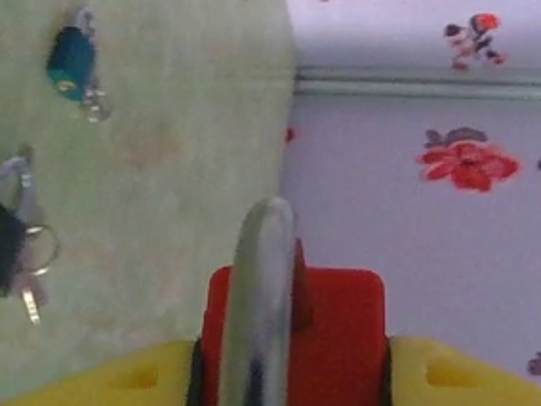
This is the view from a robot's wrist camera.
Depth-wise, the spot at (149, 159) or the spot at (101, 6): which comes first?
spot at (101, 6)
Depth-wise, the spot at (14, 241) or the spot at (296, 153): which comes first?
spot at (14, 241)
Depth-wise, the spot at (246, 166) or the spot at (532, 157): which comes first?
spot at (246, 166)
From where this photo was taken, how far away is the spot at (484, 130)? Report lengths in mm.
908
